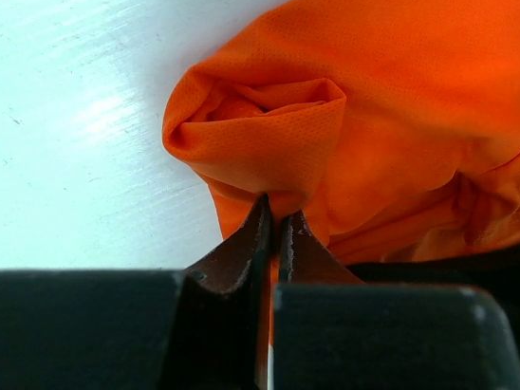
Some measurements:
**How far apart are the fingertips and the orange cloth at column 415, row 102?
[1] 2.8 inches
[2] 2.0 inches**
1

